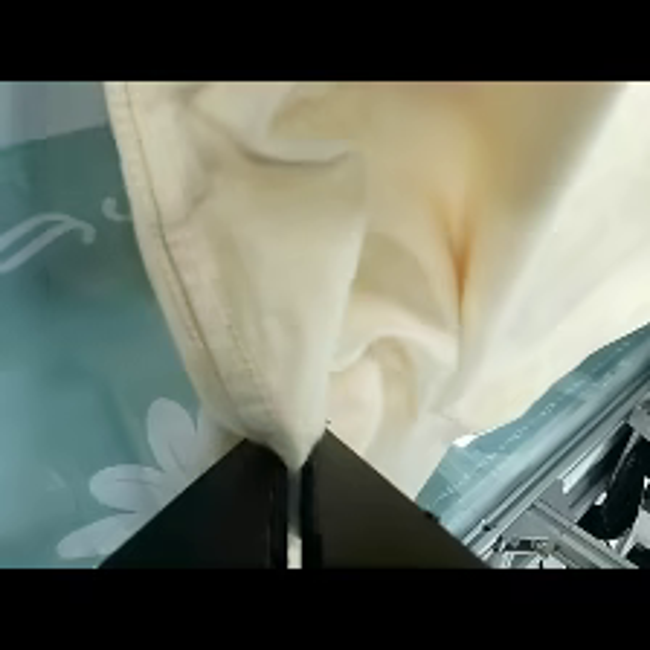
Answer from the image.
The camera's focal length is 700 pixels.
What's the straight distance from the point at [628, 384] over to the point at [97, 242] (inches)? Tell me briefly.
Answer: Somewhere around 21.4 in.
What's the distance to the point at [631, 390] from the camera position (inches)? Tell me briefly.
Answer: That's 23.5 in.
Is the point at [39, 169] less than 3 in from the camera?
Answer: Nope.
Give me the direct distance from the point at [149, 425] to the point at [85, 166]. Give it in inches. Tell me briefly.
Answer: About 3.1 in.
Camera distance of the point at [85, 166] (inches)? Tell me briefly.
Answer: Depth: 5.5 in.
